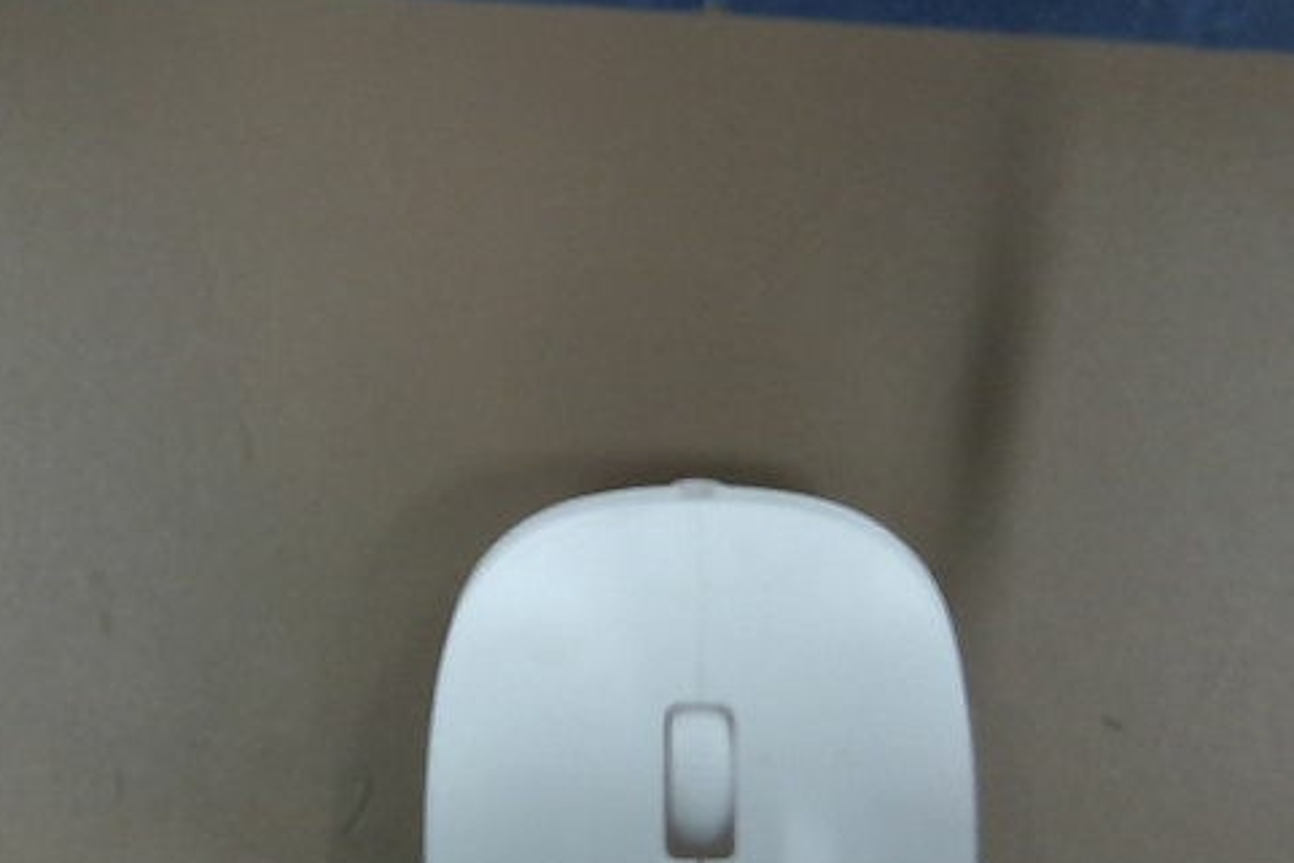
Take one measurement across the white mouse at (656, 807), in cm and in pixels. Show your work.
Real span ≈ 5.6 cm
Edge pixels: (429, 807), (972, 807)
Apparent span = 972 - 429 = 543 px
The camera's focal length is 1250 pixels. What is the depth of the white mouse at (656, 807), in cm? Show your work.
Depth = focal length × real span / apparent span = 1250 × 5.6 / 543 = 12.9 cm
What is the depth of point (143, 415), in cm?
14.3
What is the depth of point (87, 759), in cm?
15.4
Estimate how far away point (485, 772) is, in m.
0.129
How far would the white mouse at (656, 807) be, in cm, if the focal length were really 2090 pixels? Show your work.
Depth = focal length × real span / apparent span = 2090 × 5.6 / 543 = 21.6 cm
